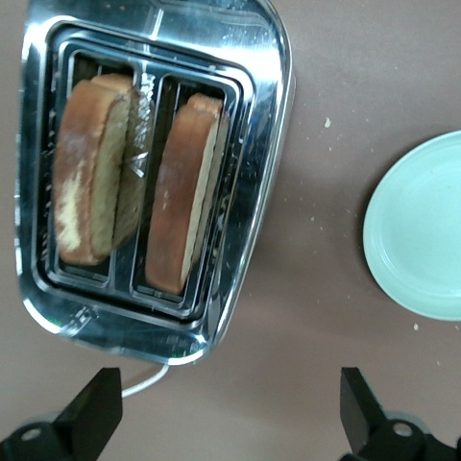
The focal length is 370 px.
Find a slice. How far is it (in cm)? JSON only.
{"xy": [95, 115], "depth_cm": 17.3}
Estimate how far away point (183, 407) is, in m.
0.506
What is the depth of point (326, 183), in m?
0.392
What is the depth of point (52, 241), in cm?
23.8
